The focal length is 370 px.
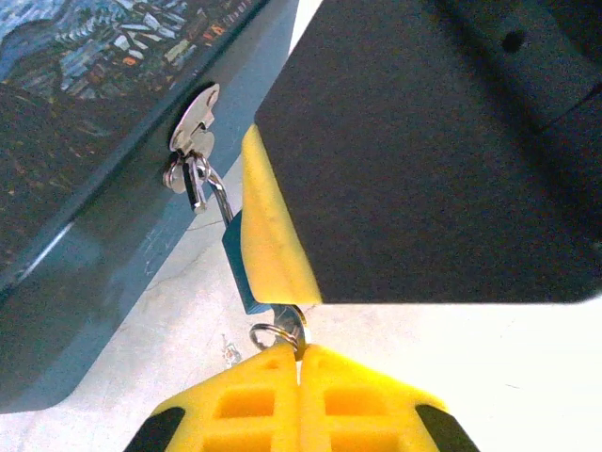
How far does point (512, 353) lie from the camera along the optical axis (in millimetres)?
154

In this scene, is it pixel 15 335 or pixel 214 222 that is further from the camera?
pixel 214 222

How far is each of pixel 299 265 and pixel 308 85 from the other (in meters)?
0.029

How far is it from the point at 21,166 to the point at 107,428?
0.091m

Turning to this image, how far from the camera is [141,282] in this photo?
0.129 metres

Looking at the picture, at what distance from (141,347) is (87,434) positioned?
0.097ft

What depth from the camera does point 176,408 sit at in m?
0.064

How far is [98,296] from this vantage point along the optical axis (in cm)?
9.9

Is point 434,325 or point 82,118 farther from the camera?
point 434,325

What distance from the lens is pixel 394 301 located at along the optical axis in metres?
0.048

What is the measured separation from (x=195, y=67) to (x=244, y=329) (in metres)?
0.091

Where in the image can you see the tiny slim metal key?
(293, 327)

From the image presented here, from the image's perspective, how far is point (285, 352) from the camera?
85 mm

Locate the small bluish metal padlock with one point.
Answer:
(237, 271)

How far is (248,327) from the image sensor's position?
0.139 metres

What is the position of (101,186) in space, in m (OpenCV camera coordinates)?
(-0.040, -0.008, 0.075)

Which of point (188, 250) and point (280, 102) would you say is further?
point (188, 250)

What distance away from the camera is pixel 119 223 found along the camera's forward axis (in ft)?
0.293

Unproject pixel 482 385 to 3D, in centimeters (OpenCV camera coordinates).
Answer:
(7.5, 6.3, 14.7)
